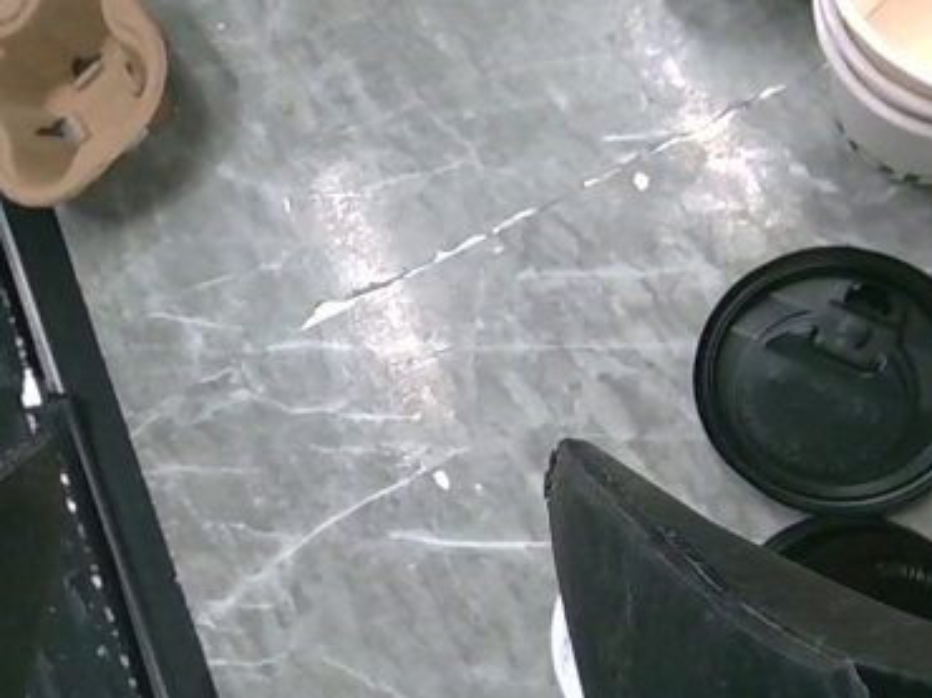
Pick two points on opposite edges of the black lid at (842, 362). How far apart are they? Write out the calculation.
Physical span ≈ 9.1 cm
Edge pixels: (842, 248), (842, 510)
Apparent span = 510 - 248 = 262 px
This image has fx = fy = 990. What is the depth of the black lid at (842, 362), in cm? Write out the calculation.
Distance from the camera = focal length * physical span / apparent span = 990 * 9.1 / 262 = 34.4 cm
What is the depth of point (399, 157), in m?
0.426
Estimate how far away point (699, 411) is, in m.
0.356
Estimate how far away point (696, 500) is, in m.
0.369
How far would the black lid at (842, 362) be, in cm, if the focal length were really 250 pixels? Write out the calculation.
Distance from the camera = focal length * physical span / apparent span = 250 * 9.1 / 262 = 8.7 cm
